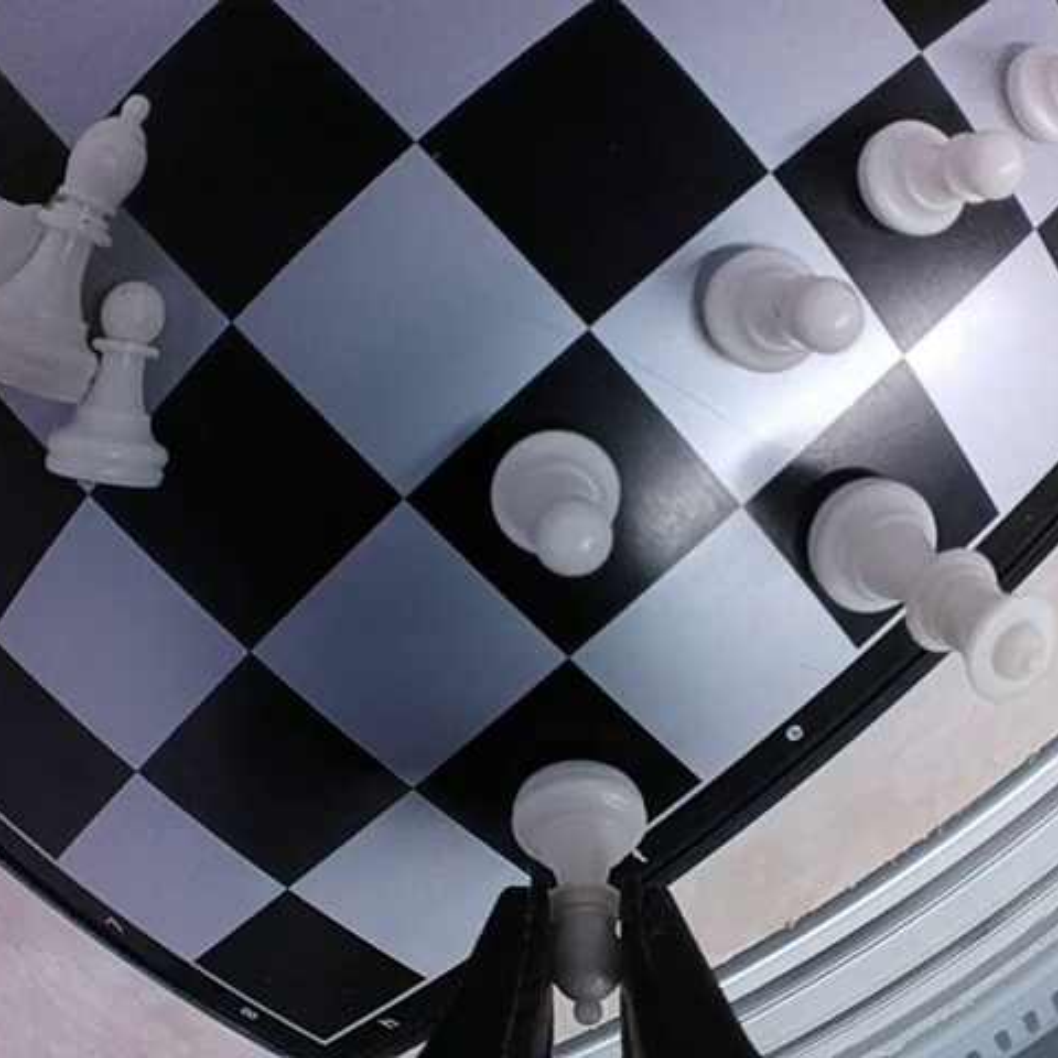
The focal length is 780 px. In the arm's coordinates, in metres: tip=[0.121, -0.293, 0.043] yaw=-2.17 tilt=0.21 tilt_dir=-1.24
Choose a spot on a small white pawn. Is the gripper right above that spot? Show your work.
Small white pawn: pixel (109, 446)
Spot straight below the gripper: (583, 915)
Gap right in the image ~ -0.051 m
Gap up in the image ~ 0.064 m
Image right, in the arm's axes = (cos(yaw), sin(yaw)) = (cos(-2.17), sin(-2.17)) = (-0.564, -0.826)
Image up, in the arm's axes = (-sin(yaw), cos(yaw)) = (0.826, -0.564)
Move = gap right * image right + gap up * image up = -0.051 * (-0.564, -0.826) + 0.064 * (0.826, -0.564) = (0.082, 0.006) m
Goal = tip + move = (0.121, -0.293) + (0.082, 0.006) = (0.203, -0.287) m
Distance to move = sqrt(0.082**2 + 0.006**2) = 0.082 m
Lined up (within 0.02 m)? 0.082 >= 0.02, so no
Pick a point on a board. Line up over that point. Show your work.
Board: pixel (245, 704)
Spot straight below the gripper: (583, 915)
Gap right in the image ~ -0.045 m
Gap up in the image ~ 0.024 m
Image right, in the arm's axes = (cos(yaw), sin(yaw)) = (cos(-2.17), sin(-2.17)) = (-0.564, -0.826)
Image up, in the arm's axes = (-sin(yaw), cos(yaw)) = (0.826, -0.564)
Move = gap right * image right + gap up * image up = -0.045 * (-0.564, -0.826) + 0.024 * (0.826, -0.564) = (0.045, 0.024) m
Goal = tip + move = (0.121, -0.293) + (0.045, 0.024) = (0.166, -0.269) m
Distance to move = sqrt(0.045**2 + 0.024**2) = 0.051 m
Lined up before moving (within 0.02 m)? 0.051 >= 0.02, so no
